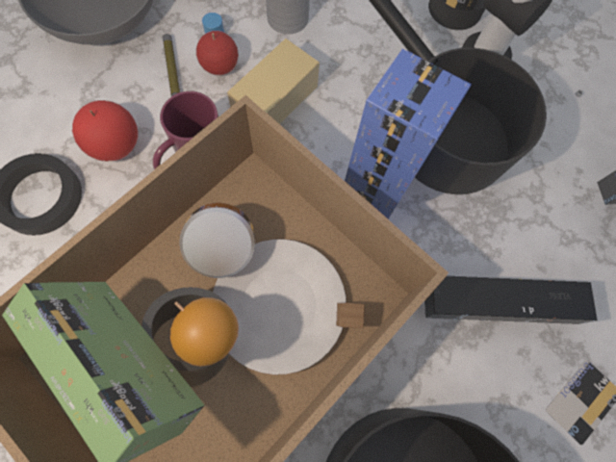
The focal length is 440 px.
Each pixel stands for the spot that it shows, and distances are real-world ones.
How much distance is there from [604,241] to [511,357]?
0.703 ft

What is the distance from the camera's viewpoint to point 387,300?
0.558m

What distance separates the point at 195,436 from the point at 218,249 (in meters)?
0.213

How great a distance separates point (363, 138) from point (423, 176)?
173mm

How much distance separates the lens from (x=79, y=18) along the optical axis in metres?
0.677

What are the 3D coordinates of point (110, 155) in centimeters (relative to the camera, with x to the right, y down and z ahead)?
(-25.4, -9.7, 56.6)

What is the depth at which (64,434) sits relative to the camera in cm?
46.9

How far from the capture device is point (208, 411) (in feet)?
1.672

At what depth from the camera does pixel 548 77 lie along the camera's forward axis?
2.227ft

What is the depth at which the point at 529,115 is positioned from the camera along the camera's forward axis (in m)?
0.579

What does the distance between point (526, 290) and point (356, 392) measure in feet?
0.784

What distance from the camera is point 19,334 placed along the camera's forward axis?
378mm

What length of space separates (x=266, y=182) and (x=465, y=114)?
31.0cm

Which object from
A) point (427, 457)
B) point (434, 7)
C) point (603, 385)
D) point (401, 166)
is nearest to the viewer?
point (401, 166)

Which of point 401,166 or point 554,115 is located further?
point 554,115

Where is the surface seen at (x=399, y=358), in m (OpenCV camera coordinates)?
(0.112, 0.156, 0.539)

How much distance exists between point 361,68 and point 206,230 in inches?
14.16

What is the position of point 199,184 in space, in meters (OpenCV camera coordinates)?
(-0.137, -0.059, 0.560)

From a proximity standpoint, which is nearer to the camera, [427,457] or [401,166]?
[401,166]

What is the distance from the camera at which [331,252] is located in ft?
1.887

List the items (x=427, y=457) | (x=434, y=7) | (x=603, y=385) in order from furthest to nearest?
(x=434, y=7), (x=603, y=385), (x=427, y=457)

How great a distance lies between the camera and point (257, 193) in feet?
1.960
